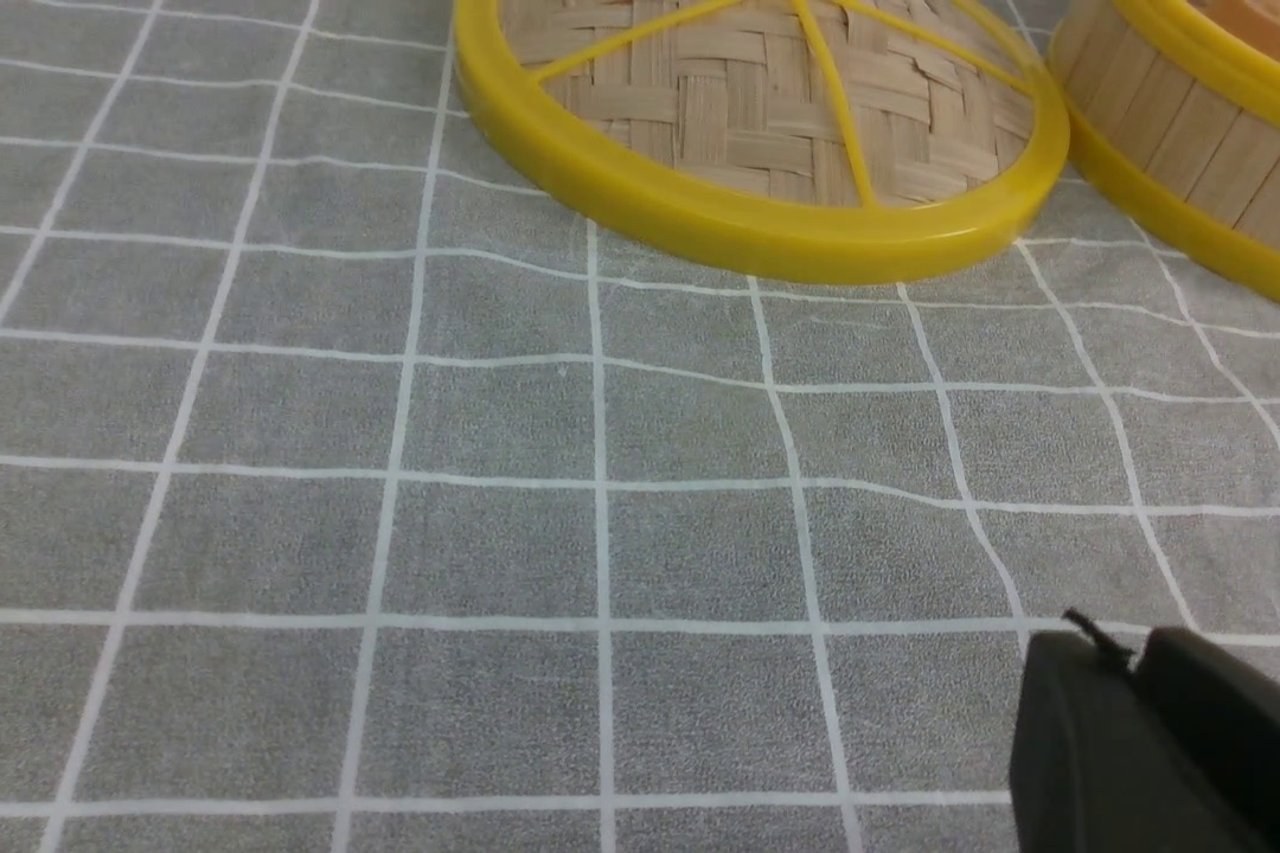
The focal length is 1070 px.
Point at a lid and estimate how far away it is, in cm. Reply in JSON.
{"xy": [754, 130], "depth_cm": 34.1}
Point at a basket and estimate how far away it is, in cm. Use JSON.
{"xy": [1250, 179], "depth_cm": 36.0}
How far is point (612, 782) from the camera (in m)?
0.211
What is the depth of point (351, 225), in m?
0.307
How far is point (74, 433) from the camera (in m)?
0.244
